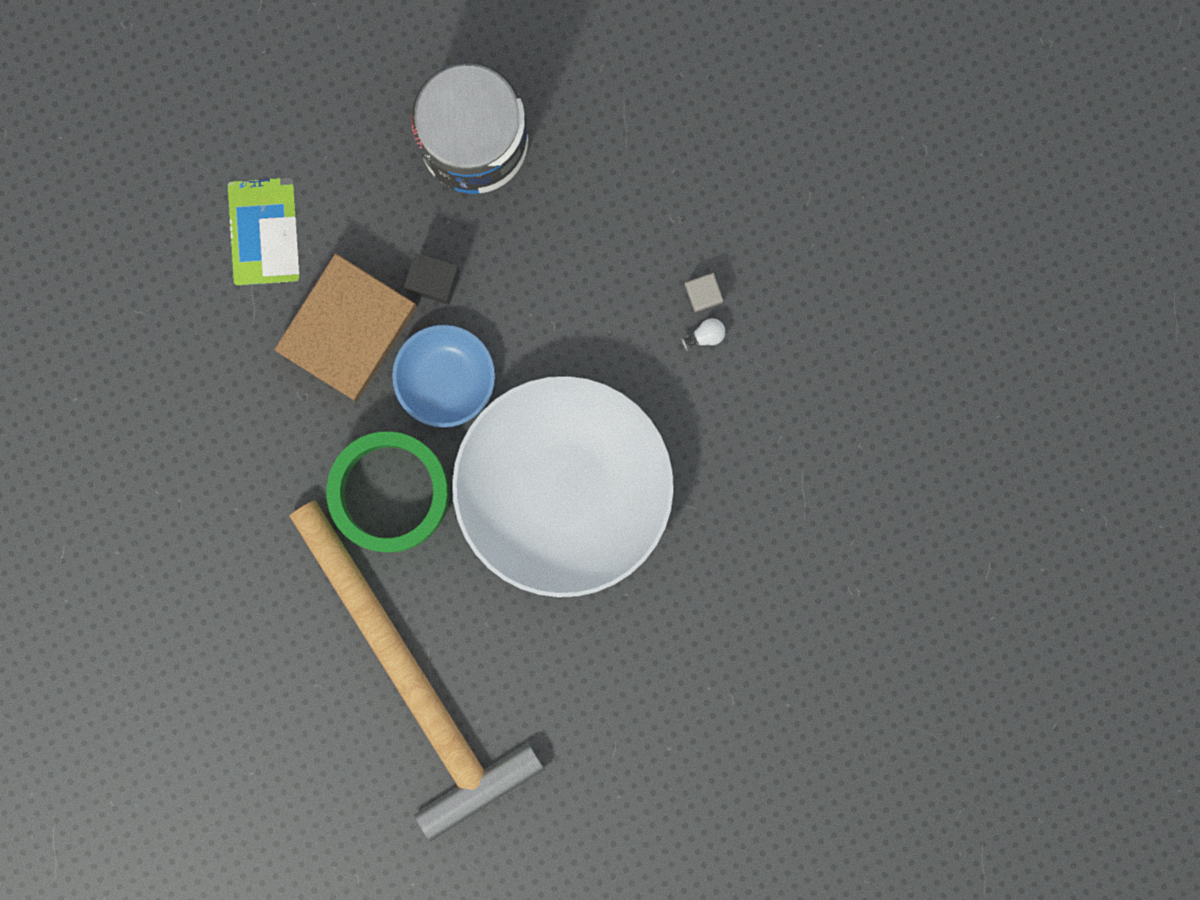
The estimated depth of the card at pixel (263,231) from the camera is 2.68 metres.
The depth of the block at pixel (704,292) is 2.66 metres.
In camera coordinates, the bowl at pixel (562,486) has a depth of 2.67 metres.
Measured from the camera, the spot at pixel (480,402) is 2.66 metres away.
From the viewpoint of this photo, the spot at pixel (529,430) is 2.67 metres away.
